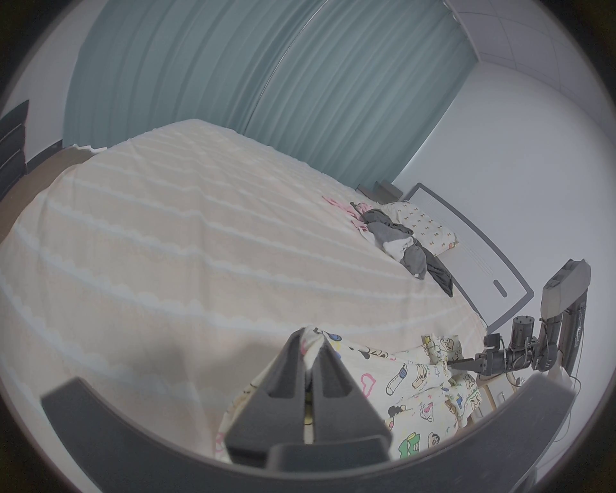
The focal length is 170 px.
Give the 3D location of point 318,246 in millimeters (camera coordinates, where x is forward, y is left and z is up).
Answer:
(371, -26, 0)

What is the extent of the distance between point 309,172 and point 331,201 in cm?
38.8

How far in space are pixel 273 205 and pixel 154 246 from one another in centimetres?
28.2

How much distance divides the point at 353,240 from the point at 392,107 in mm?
1580

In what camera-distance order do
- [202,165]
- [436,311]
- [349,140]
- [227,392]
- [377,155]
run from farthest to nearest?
[377,155], [349,140], [436,311], [202,165], [227,392]

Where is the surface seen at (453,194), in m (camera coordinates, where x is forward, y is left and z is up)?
(1.192, -1.367, 0.492)

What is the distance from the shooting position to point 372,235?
0.594 metres

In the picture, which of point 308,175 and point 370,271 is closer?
point 370,271

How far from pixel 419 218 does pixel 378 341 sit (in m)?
1.440

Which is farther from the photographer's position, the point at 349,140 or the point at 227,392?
the point at 349,140

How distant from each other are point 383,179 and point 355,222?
4.982ft

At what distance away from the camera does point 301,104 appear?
1.013m

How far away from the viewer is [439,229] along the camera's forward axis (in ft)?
3.833

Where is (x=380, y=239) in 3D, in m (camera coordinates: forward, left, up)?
(0.570, -0.267, 0.026)

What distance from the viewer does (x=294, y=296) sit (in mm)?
235

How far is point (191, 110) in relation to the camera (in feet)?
2.613

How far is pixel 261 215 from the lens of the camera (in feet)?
1.125

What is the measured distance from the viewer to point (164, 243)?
0.576 ft

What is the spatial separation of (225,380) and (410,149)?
226.7 centimetres

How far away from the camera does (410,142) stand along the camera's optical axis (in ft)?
4.853

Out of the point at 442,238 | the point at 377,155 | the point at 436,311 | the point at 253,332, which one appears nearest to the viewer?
the point at 253,332

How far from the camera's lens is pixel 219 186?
33.9 cm

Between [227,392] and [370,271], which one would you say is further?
[370,271]
